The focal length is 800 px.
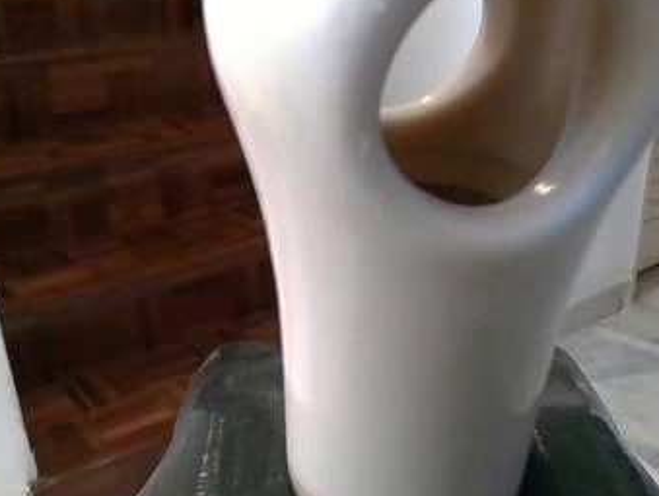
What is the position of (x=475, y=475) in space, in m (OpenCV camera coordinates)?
(0.011, 0.018, 0.060)

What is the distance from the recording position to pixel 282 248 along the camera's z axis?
5.9cm

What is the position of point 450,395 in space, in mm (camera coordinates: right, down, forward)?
(9, 11, 57)

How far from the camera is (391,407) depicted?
57 mm

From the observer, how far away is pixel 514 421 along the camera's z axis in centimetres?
6.0

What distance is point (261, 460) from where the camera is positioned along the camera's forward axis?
66mm

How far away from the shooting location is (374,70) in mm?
62

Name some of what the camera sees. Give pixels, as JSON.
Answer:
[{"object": "brush handle", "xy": [444, 251]}]

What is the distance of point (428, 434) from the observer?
58 mm

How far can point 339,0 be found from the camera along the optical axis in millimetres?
59

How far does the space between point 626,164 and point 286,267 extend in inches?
1.17

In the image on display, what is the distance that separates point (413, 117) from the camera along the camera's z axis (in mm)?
68
